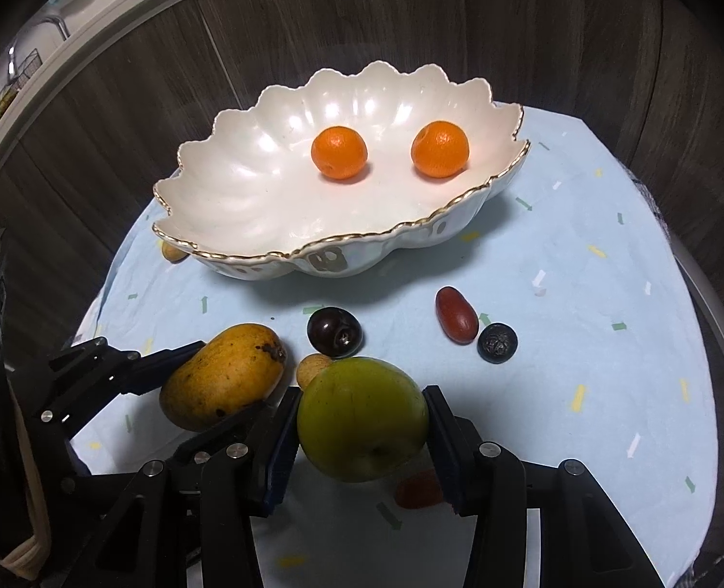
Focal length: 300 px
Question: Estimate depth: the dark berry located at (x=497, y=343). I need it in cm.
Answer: 13.8

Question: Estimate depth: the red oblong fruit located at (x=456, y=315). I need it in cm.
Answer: 14.8

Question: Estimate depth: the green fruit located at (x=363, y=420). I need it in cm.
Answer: 8.3

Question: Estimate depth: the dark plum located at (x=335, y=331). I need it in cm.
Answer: 14.5

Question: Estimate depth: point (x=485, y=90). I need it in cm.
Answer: 19.3

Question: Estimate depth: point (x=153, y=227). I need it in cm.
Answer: 14.8

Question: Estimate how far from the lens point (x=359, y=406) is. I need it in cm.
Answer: 8.6

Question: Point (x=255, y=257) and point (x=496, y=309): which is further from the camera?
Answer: point (x=496, y=309)

